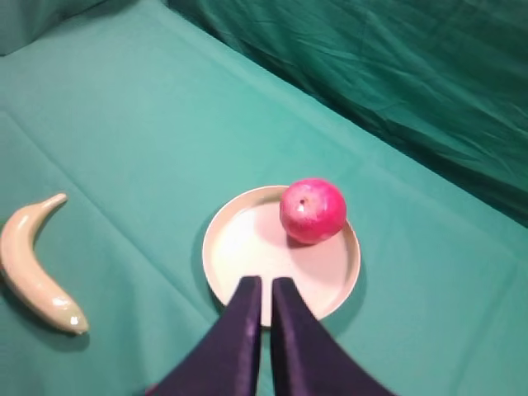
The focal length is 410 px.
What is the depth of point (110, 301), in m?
0.434
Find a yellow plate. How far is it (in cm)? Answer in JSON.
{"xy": [238, 247], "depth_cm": 47.2}
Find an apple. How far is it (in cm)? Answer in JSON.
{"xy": [313, 211], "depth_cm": 42.2}
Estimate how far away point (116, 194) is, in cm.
51.4
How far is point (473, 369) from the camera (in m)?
0.404
